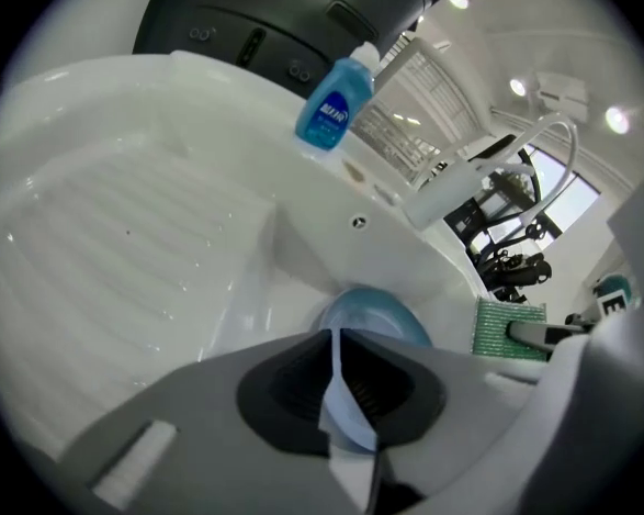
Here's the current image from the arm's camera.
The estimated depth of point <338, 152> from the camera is 7.2 inches.
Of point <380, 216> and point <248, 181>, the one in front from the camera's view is point <248, 181>.
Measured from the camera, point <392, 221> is 7.7 inches away.
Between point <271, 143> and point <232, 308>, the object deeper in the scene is point <232, 308>.
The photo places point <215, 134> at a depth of 4.5 inches.
